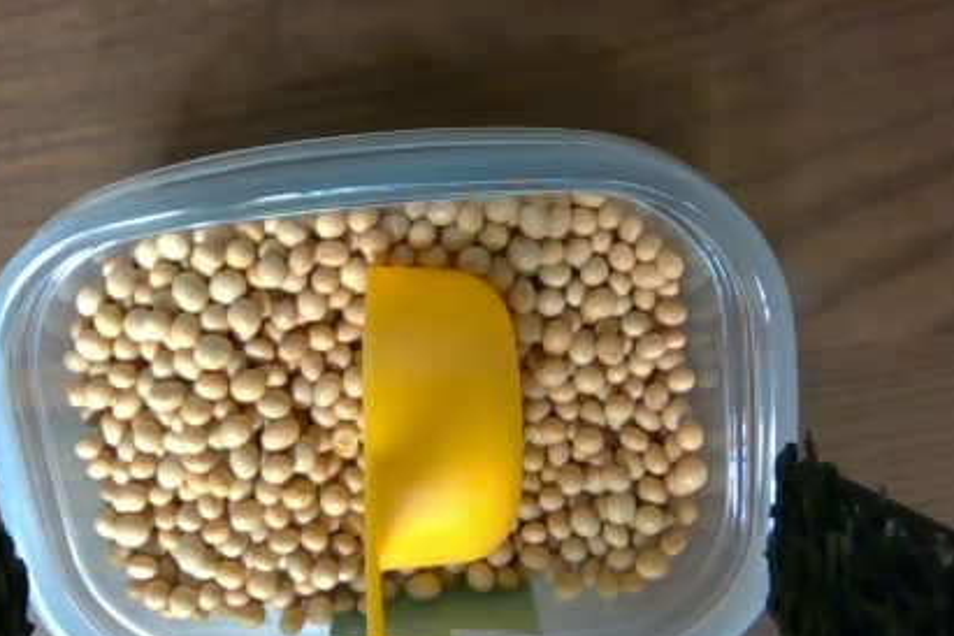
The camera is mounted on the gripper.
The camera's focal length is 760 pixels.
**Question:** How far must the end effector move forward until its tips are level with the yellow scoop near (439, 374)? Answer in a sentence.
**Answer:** The remaining forward travel before the fingers are even with the yellow scoop near (439, 374) is 2.2 in.

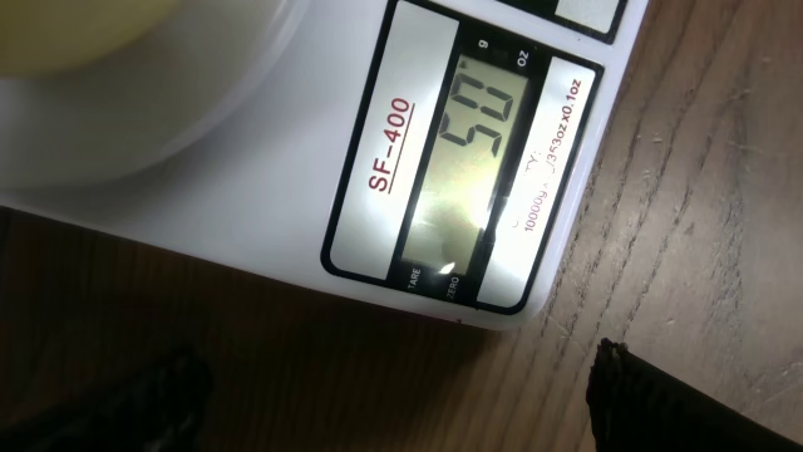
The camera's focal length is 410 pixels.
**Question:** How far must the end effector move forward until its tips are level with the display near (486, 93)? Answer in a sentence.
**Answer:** The remaining forward travel before the fingers are even with the display near (486, 93) is 1.3 in.

